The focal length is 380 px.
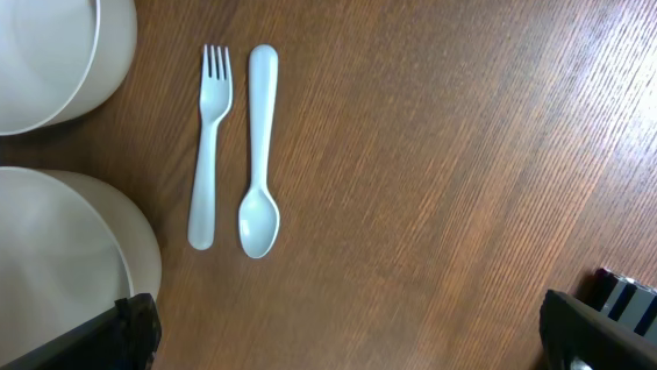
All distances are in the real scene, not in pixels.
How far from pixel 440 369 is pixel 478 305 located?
64mm

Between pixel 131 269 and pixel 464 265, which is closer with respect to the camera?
pixel 131 269

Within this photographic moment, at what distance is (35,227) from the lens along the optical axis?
33.2 centimetres

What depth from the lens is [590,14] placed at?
0.24 meters

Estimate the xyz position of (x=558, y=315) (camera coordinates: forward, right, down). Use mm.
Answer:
(86, 53, 30)

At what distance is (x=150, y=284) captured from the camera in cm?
28.6

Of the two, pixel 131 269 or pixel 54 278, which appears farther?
pixel 54 278

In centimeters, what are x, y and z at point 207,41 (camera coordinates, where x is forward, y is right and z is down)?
(28.8, -9.2, -11.0)

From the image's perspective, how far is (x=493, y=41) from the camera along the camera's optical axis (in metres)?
0.26

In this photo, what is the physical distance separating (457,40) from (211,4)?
184 millimetres

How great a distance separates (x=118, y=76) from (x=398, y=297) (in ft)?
0.89

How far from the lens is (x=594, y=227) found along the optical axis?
26.7cm

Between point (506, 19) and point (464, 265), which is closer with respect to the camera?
point (506, 19)

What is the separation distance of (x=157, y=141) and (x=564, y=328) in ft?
1.00

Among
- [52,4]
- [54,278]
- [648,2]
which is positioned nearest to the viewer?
[648,2]

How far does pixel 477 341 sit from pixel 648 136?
193 millimetres

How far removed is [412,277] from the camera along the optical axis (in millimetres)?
296

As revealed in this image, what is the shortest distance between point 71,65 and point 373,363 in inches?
13.69

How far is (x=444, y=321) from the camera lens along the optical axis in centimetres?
29.8

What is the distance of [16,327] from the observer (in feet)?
1.04

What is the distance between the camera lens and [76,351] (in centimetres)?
6.9

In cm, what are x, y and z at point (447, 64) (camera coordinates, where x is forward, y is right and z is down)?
(26.4, 8.4, -8.6)

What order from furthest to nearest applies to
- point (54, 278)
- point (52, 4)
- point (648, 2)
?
point (54, 278) > point (52, 4) > point (648, 2)
